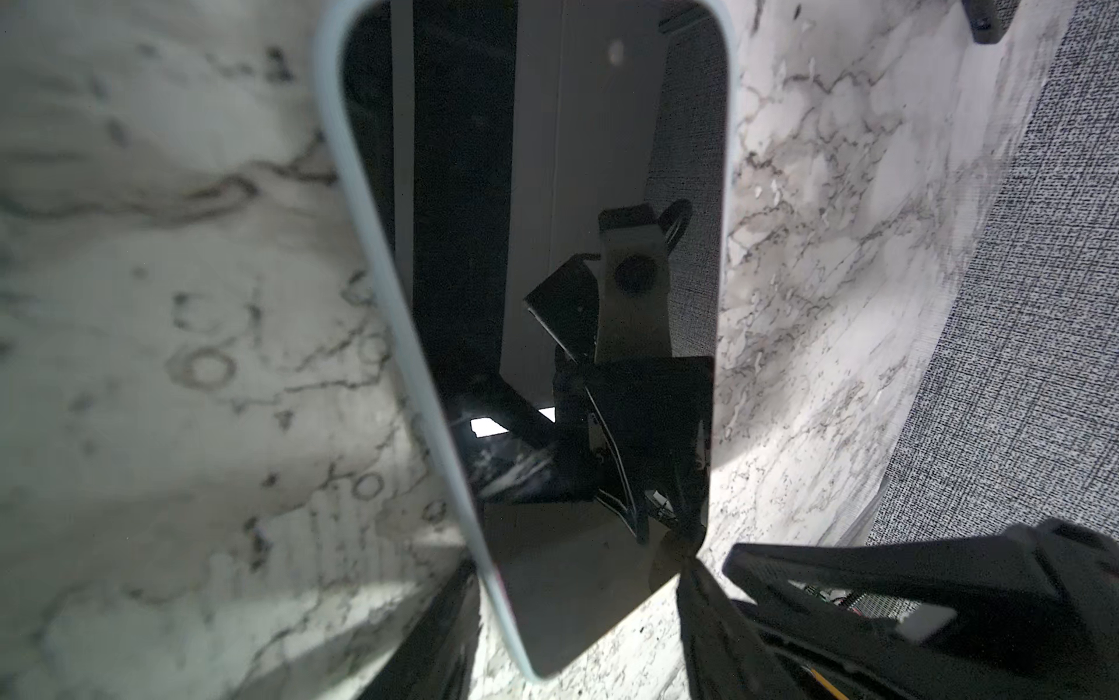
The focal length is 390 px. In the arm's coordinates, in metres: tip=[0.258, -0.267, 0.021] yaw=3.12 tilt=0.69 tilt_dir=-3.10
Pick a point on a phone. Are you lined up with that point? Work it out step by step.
Phone: pixel (526, 129)
Spot straight below the gripper: (530, 538)
Gap right in the image ≈ 0.000 m
Gap up in the image ≈ 0.091 m
Image right, in the arm's axes = (cos(yaw), sin(yaw)) = (cos(3.12), sin(3.12)) = (-1.000, 0.022)
Image up, in the arm's axes = (-sin(yaw), cos(yaw)) = (-0.022, -1.000)
Move = gap right · image right + gap up · image up = 0.000 · (-1.000, 0.022) + 0.091 · (-0.022, -1.000) = (-0.002, -0.091) m
New position = tip + move = (0.258, -0.267) + (-0.002, -0.091) = (0.256, -0.358) m
Length of the move = √((-0.002)² + (-0.091)²) = 0.091 m
Lined up (within 0.02 m)? 0.091 ≥ 0.02, so no
